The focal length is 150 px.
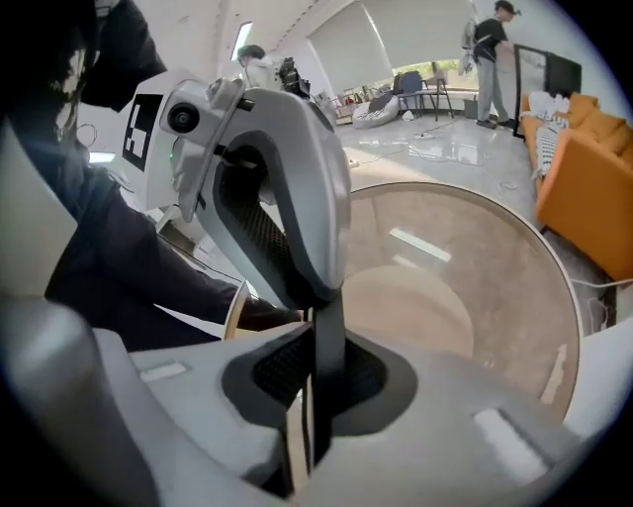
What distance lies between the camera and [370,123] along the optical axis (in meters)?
2.155

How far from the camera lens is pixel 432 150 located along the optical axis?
3.686 ft

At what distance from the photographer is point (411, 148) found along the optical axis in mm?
1287

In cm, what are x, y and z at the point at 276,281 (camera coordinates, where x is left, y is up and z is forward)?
(3.2, -2.4, 10.7)

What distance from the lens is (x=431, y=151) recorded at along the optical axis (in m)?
1.120

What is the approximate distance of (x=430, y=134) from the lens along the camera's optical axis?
132.4 cm

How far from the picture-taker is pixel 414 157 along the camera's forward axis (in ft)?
3.816

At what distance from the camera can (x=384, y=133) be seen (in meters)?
1.842

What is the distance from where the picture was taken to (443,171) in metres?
0.902

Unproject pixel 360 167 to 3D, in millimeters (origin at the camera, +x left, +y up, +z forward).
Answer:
(-439, 864, 1445)

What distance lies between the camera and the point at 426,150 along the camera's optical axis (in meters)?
1.160
